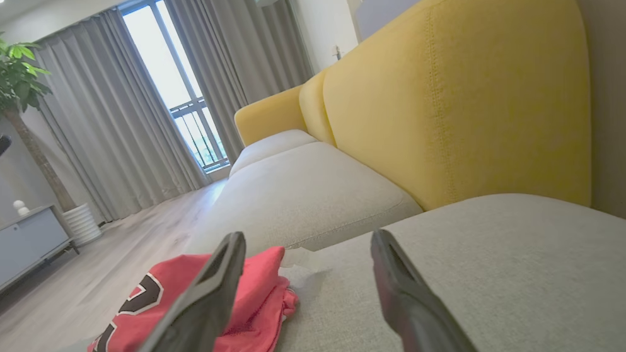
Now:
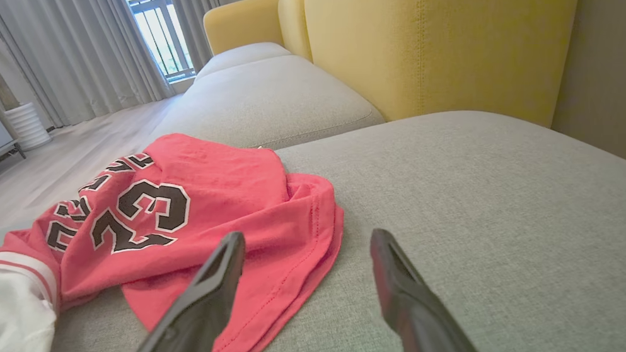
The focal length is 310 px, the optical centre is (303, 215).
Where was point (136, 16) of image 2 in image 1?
[176, 120]
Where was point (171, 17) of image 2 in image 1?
[206, 117]
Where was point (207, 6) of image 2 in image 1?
[236, 105]
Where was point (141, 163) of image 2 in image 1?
hidden
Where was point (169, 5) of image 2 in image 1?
[204, 108]
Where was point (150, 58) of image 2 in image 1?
[189, 154]
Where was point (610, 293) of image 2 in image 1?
out of view
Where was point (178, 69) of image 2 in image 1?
[213, 160]
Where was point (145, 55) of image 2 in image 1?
[184, 151]
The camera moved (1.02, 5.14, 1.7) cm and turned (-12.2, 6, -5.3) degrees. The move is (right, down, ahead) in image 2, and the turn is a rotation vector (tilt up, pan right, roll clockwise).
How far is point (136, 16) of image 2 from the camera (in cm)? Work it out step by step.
Match in image 1: (176, 120)
Lens distortion: small
Without the rotation = (176, 120) rotated by (12.2, -6, 5.3) degrees = (135, 19)
Disparity in y = 19 − 16 = 3 px, too small to triangulate
Depth by eye ≈ 308.1 cm
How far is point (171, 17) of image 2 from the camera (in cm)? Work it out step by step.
Match in image 1: (206, 117)
Lens distortion: small
Without the rotation = (206, 117) rotated by (12.2, -6, 5.3) degrees = (171, 20)
Disparity in y = 20 − 17 = 3 px, too small to triangulate
Depth by eye ≈ 314.8 cm
